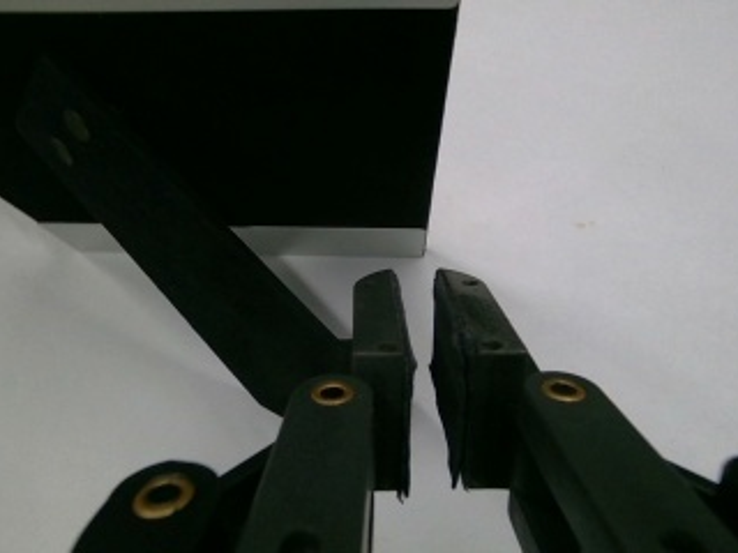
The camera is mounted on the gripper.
The range from the camera to the spot at pixel <157, 388> is 189 millimeters.
The distance from the camera to the spot at pixel <266, 298> is 140 millimeters.
Measured from the camera, the spot at pixel <393, 436> is 77 millimeters away.
